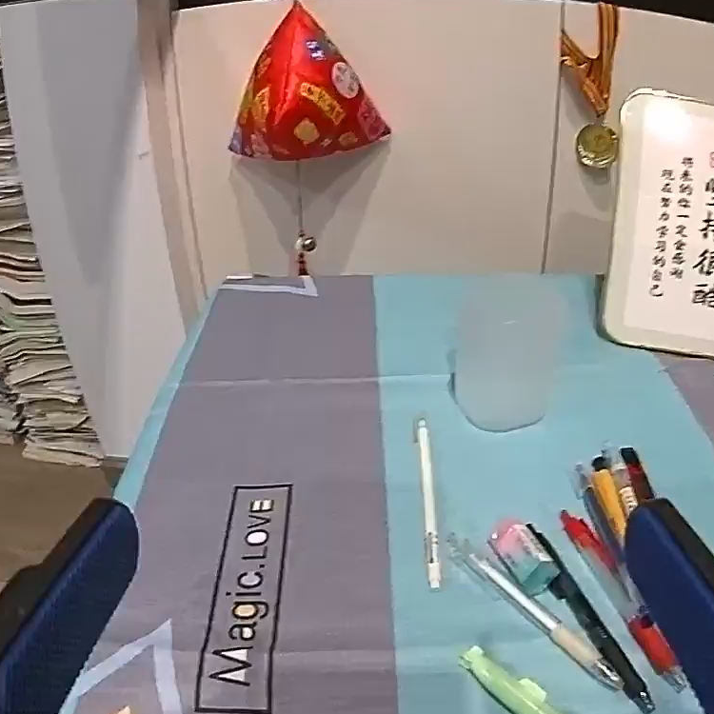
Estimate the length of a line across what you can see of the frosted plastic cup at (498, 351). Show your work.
Actual size ≈ 7.7 cm
Endpoints: (453, 346), (559, 359)
Size in the image = √((559 − 453)² + (359 − 346)²) = 107 px
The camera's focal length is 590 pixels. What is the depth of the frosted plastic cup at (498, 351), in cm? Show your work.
Depth = focal length × actual size / size in the image = 590 × 7.7 / 107 = 42.5 cm
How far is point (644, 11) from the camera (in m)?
0.648
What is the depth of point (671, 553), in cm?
8.8
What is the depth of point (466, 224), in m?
0.823
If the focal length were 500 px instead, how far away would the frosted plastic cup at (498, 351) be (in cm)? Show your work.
Depth = focal length × actual size / size in the image = 500 × 7.7 / 107 = 36.0 cm
